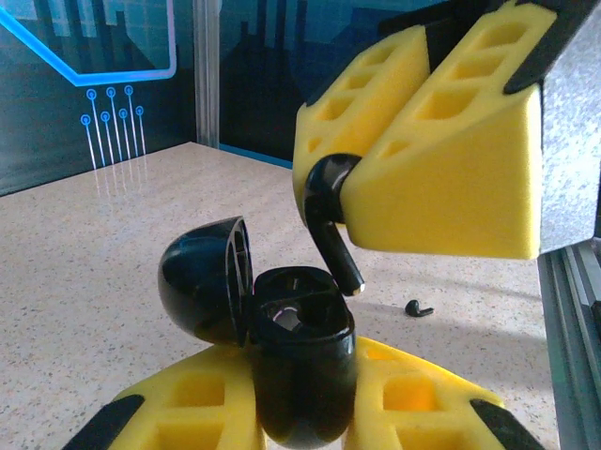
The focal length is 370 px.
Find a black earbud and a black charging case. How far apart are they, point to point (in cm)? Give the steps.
Black earbud: pixel (331, 220), depth ≈ 7.8 cm
Black charging case: pixel (300, 361), depth ≈ 6.0 cm
Gap in the image plane ≈ 2.4 cm
Depth gap = 7.8 - 6.0 = 1.8 cm
Straight-line distance = √(gap in the image plane² + depth gap²) = √(2.4² + 1.8²) = 3.0 cm
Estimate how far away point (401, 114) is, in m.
0.078
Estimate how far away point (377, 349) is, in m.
0.077
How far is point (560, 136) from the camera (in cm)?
6.8
